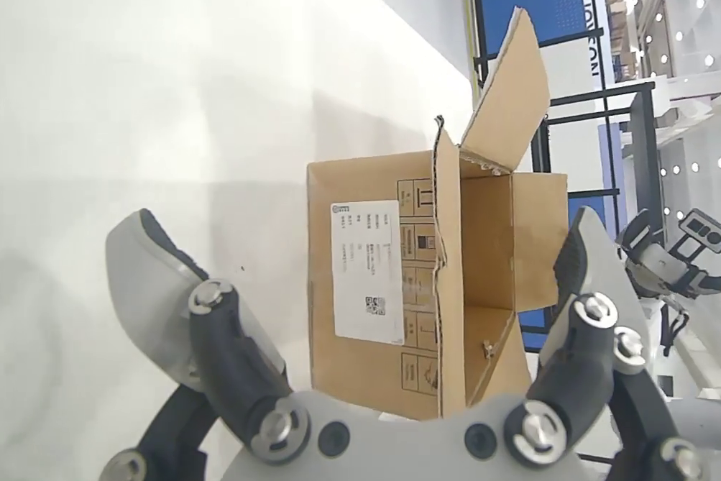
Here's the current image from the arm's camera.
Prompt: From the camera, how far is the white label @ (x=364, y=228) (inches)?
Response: 12 inches

